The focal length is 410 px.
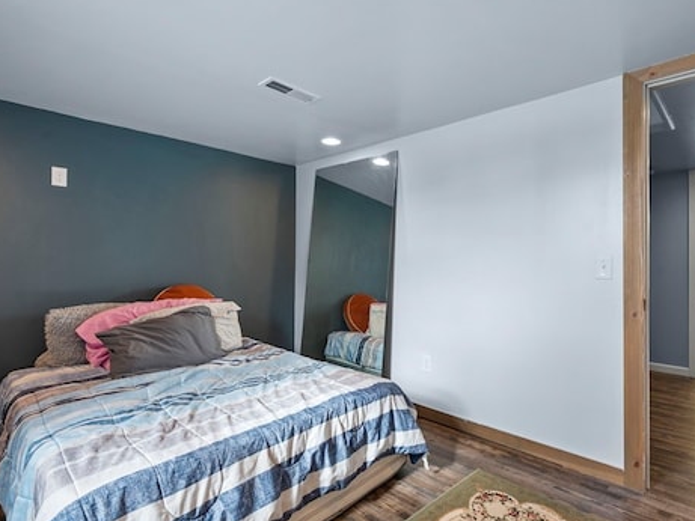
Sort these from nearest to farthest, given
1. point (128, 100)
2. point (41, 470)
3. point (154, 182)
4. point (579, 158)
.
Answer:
point (41, 470) < point (579, 158) < point (128, 100) < point (154, 182)

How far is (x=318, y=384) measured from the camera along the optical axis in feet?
6.68

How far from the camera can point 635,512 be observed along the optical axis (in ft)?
5.80

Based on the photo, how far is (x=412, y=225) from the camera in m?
3.13

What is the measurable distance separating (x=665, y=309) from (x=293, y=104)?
14.1 feet

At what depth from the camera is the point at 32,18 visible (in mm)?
1820

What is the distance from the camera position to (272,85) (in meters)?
2.38

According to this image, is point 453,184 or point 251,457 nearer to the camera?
point 251,457

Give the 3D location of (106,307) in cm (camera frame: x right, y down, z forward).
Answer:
(-157, 32, 283)

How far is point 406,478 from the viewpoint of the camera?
2.14 meters

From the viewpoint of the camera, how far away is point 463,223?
9.15 feet

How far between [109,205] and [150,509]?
2460 millimetres

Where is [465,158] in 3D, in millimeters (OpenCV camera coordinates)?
(814, -690, 2801)

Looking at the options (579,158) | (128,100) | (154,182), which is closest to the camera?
(579,158)

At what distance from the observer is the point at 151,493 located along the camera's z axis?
49.9 inches

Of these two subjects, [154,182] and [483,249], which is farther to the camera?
[154,182]

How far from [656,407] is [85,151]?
4747 millimetres

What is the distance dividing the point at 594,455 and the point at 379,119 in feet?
8.02

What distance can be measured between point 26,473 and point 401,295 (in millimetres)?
2367

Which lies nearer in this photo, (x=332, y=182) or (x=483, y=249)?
(x=483, y=249)

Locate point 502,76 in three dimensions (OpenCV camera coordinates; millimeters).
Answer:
(827, -969, 2166)

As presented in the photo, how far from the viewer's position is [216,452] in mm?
1437

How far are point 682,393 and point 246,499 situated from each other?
13.0ft
